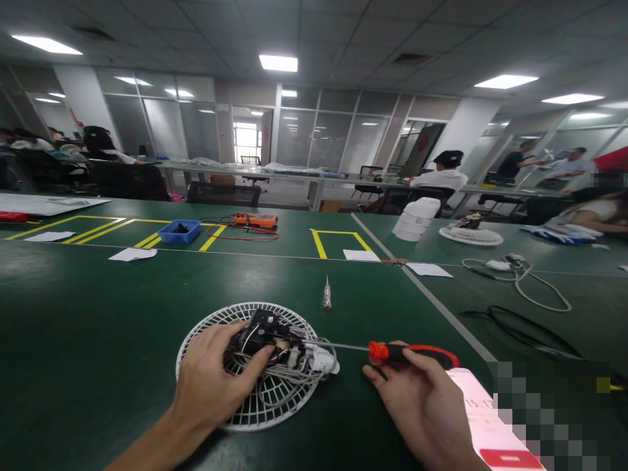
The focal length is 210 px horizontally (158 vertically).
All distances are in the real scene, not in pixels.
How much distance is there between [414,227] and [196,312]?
83.7 centimetres

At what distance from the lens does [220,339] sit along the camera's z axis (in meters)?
0.221

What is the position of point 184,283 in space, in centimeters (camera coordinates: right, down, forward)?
(-30.8, 15.3, 44.3)

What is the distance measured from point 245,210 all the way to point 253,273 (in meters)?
0.797

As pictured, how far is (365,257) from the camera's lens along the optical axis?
70.2cm

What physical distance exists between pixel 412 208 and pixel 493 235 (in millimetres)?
392

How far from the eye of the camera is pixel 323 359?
0.849 ft

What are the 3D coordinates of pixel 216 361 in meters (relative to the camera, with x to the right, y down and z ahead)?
(-0.107, 0.184, 0.204)

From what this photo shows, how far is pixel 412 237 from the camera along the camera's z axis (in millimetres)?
895

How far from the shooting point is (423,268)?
0.686 m

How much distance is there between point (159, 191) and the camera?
5.437 feet

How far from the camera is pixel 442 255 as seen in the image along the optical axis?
2.710ft

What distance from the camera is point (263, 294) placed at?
1.461ft

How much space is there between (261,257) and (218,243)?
0.600 feet

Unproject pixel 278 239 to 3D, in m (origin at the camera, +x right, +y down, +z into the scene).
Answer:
(-0.138, 0.022, 0.770)

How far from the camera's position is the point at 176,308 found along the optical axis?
37.8 centimetres
